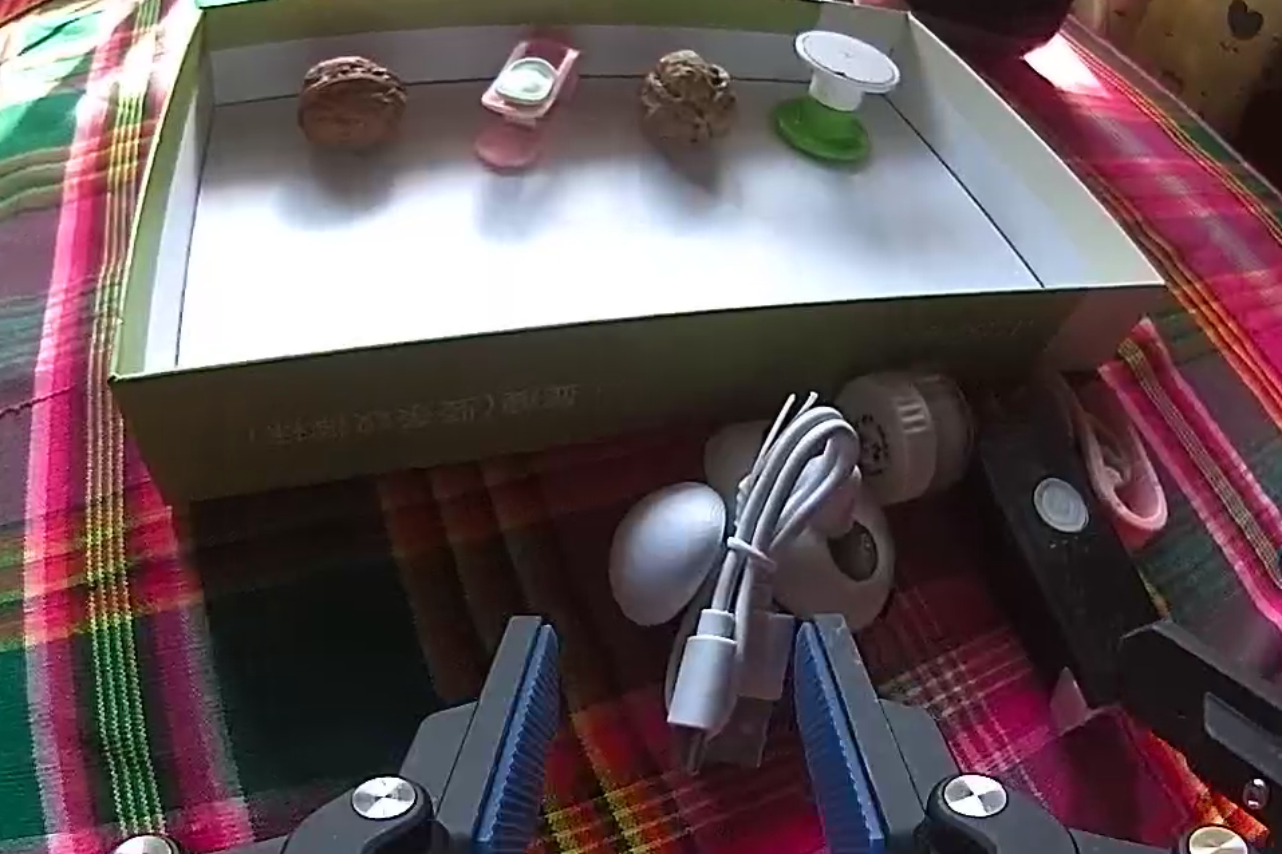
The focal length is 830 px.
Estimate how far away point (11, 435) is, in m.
0.134
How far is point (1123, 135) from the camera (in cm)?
34.4
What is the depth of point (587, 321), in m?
0.133
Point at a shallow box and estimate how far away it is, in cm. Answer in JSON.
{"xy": [403, 308], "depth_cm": 17.5}
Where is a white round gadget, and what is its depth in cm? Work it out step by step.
Position in the image: (671, 537)
Edges: (617, 602), (717, 493)
Apparent span = √((717 − 617)² + (602 − 493)²) = 148 px
Actual span ≈ 2.4 cm
Depth = focal length × actual span ÷ apparent span = 830 × 2.4 ÷ 148 = 13.5 cm
